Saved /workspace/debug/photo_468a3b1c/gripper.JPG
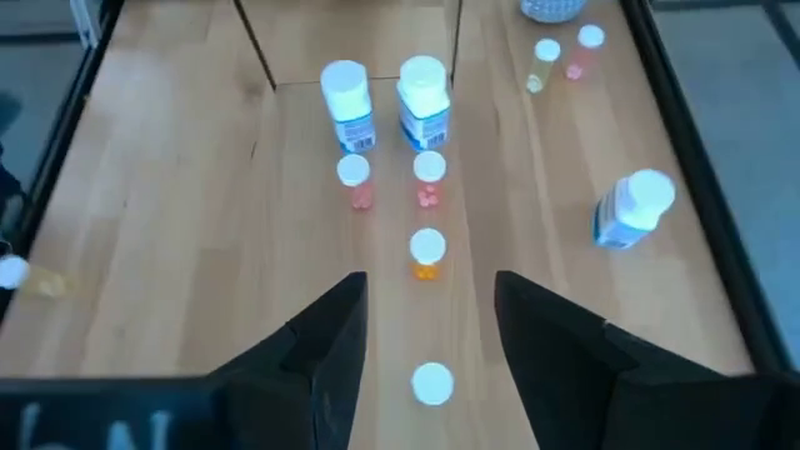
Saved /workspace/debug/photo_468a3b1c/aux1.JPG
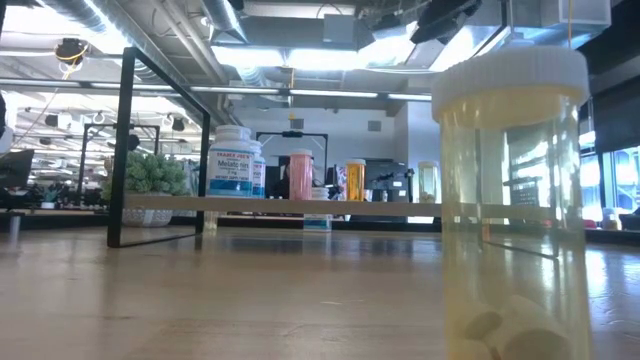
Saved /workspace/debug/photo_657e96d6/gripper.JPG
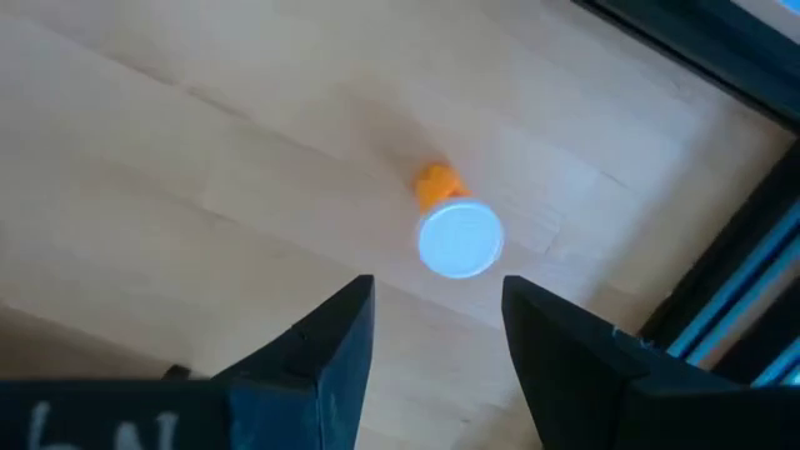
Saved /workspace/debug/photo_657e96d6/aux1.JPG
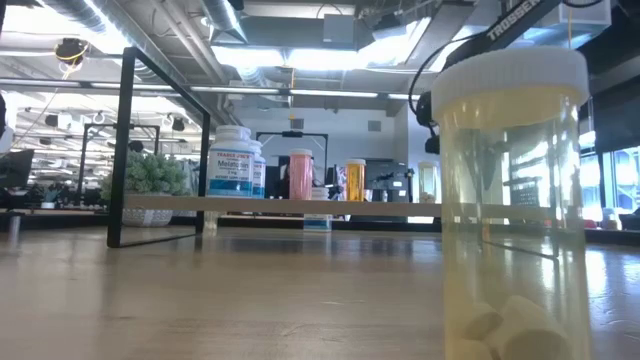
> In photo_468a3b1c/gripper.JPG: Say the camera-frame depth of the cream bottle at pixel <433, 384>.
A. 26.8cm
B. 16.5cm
A. 26.8cm
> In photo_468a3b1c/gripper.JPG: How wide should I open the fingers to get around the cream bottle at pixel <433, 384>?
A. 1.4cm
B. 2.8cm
B. 2.8cm
